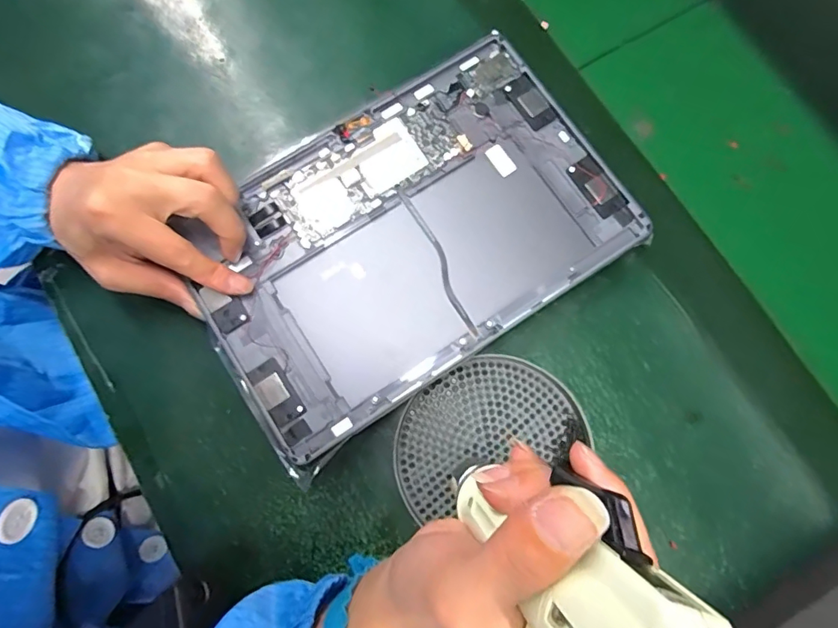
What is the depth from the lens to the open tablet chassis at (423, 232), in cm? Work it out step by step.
Edges: (226, 367), (574, 123)
Physical size parallel to the image plane ≈ 26.2 cm
Apparent size = √((574 - 226)² + (367 - 123)²) = 425 px
Focal length ≈ 480 px
Distance from the camera = focal length × physical size / apparent size = 480 × 26.2 / 425 = 29.6 cm
